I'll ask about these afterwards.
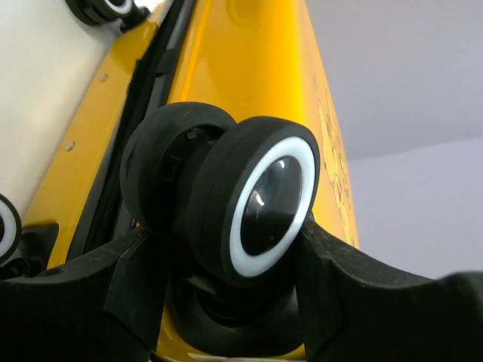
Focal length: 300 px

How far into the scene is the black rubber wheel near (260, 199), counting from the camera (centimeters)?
It's roughly 10.1 cm from the lens.

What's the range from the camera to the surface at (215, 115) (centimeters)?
It's roughly 11.5 cm from the lens.

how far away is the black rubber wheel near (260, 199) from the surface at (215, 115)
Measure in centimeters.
About 3.9 cm, straight-line.

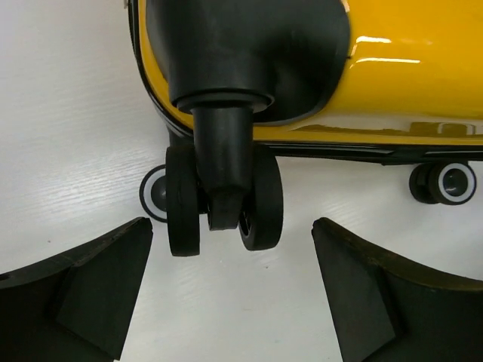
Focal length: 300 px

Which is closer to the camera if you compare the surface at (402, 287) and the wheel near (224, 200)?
The surface at (402, 287), by the look of it.

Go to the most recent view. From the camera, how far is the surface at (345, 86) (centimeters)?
Estimated at 11.8 cm.

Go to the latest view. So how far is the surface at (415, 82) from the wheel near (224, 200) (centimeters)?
Just about 9.3 cm.

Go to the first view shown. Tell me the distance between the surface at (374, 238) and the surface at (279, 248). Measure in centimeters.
Around 85.1 cm.

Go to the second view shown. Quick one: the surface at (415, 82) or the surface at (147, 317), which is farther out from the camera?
The surface at (147, 317), by depth.

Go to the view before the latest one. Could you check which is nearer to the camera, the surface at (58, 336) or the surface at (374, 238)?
the surface at (58, 336)

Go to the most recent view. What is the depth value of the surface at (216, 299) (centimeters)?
32.4 cm or so.

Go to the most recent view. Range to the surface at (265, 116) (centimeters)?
13.3 cm.

